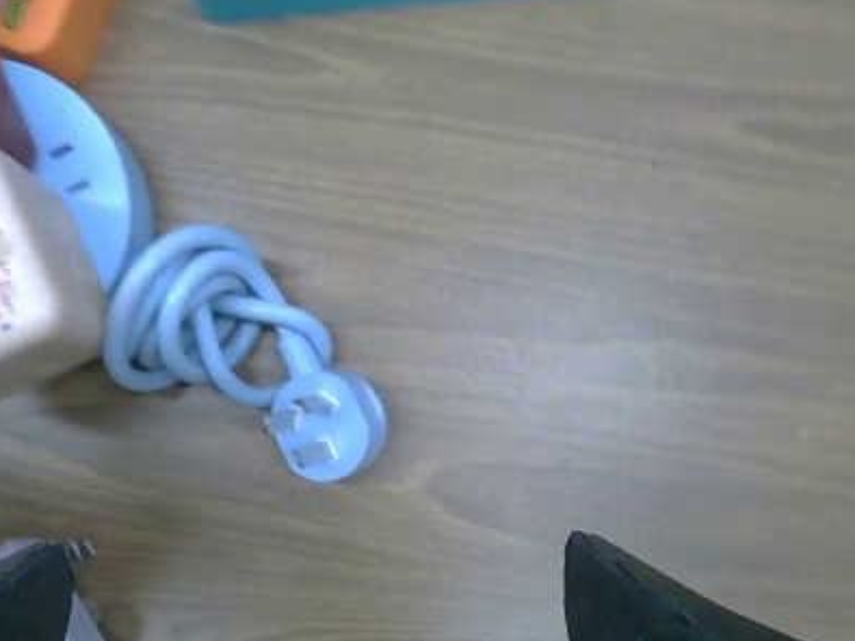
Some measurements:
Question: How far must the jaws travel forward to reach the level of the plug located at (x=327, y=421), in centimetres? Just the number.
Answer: 10.3

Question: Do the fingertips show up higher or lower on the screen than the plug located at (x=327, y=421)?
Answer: lower

